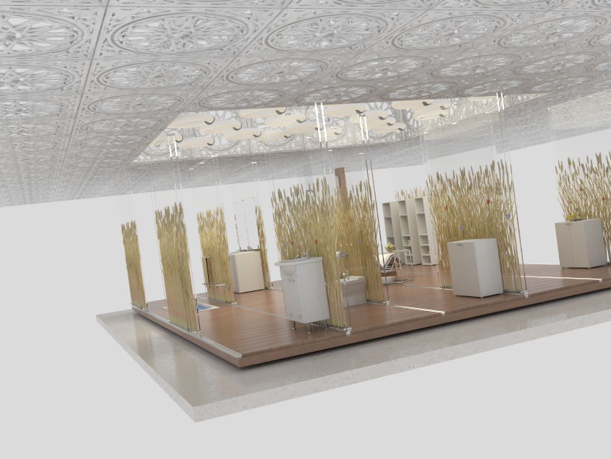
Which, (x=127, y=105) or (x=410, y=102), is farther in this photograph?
(x=410, y=102)

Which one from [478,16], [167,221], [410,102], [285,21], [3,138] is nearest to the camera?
[285,21]

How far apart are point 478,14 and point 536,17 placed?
0.69m

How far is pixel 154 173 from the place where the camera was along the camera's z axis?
373 inches

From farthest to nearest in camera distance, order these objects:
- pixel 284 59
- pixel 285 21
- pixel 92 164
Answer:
pixel 92 164, pixel 284 59, pixel 285 21

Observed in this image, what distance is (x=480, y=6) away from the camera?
207 inches

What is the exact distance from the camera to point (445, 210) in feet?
30.7

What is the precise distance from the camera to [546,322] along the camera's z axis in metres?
6.99

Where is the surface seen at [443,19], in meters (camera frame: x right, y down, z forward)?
(1.16, -1.77, 5.47)

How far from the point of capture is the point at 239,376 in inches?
251

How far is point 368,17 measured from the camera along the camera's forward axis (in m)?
5.16

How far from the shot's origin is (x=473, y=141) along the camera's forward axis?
8577mm

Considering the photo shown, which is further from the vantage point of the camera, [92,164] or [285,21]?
[92,164]

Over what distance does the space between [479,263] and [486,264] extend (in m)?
0.12

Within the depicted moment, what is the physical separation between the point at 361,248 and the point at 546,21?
4.15 m

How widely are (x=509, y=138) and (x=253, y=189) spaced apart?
8097mm

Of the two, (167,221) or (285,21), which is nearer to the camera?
(285,21)

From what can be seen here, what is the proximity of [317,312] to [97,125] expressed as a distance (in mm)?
3667

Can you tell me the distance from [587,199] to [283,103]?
203 inches

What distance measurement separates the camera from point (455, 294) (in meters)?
8.76

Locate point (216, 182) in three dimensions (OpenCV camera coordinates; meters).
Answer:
(-1.53, -0.81, 11.17)

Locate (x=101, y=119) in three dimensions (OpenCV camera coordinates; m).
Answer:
(-2.44, -1.32, 7.80)

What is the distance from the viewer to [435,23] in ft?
18.3
